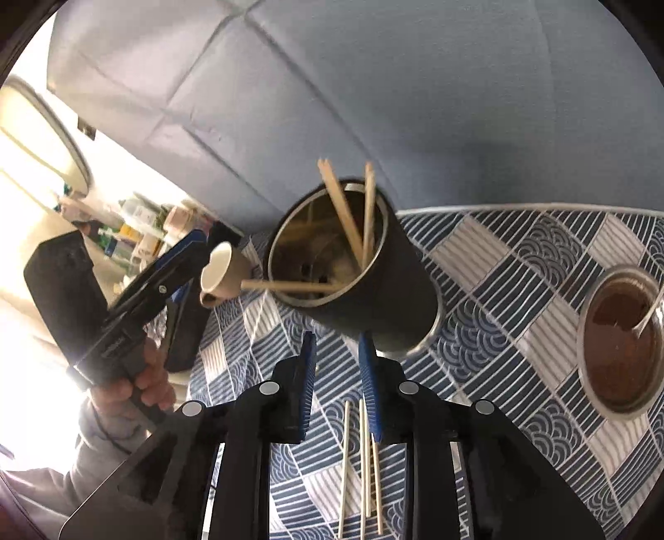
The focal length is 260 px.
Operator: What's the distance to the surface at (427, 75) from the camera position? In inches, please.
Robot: 5.7in
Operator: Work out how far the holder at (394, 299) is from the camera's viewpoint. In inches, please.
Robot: 6.7in
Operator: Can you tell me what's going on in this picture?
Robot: A gripper reaches over a blue-and-white patterned cloth holding a dark cup with sticks in it, some loose sticks and a bowl of brown contents, while a person's hand grips a black device at the left.
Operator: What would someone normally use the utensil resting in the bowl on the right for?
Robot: Scooping or stirring food
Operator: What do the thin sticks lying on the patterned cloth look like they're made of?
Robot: Wood or bamboo
